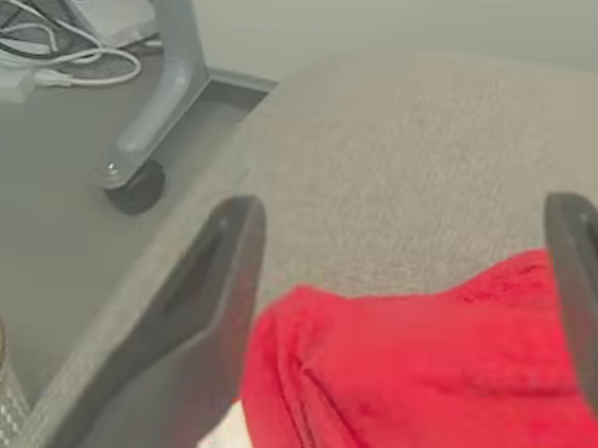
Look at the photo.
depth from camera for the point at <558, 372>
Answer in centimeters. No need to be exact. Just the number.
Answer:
22
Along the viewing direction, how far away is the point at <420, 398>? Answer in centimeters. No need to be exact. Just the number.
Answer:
21
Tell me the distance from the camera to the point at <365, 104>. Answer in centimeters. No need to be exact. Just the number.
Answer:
41
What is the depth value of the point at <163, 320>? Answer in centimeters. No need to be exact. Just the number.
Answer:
9
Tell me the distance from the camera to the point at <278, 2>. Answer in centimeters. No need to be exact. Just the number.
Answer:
77
